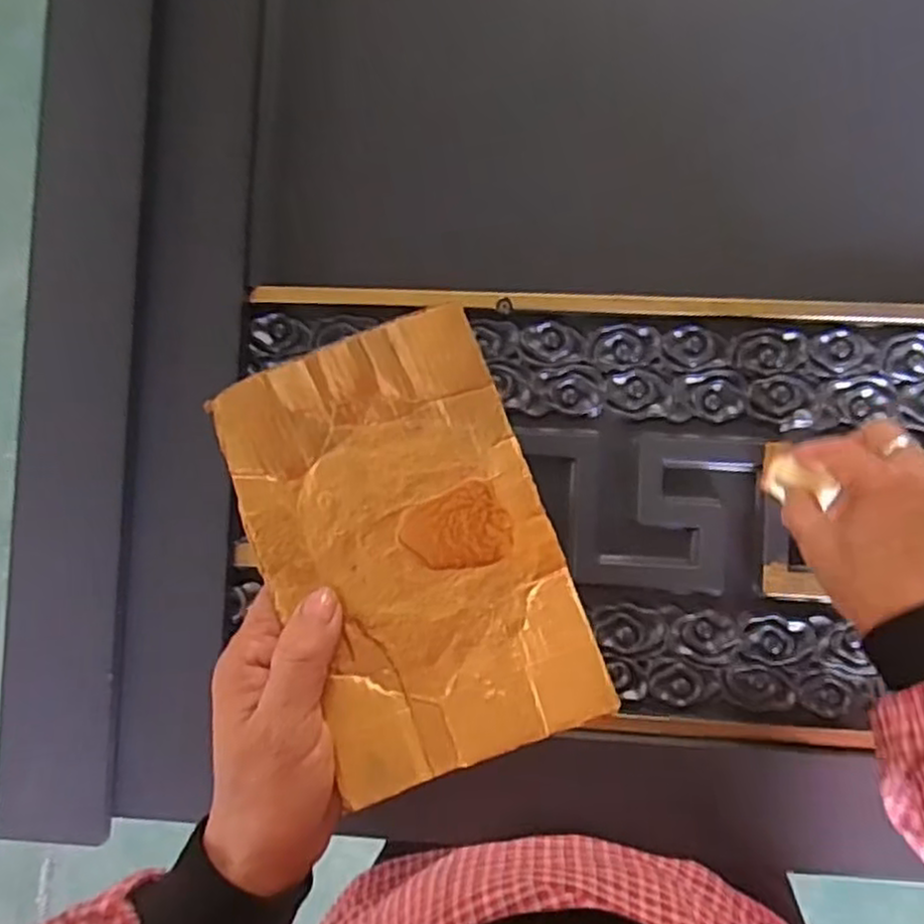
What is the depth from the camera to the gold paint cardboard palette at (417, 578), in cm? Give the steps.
Edges: (327, 345), (484, 761)
Physical size parallel to the image plane ≈ 17.2 cm
Apparent size = sqrt((484 - 327)^2 + (761 - 345)^2) = 445 px
Focal length ≈ 720 px
Distance from the camera = focal length * physical size / apparent size = 720 * 17.2 / 445 = 27.8 cm
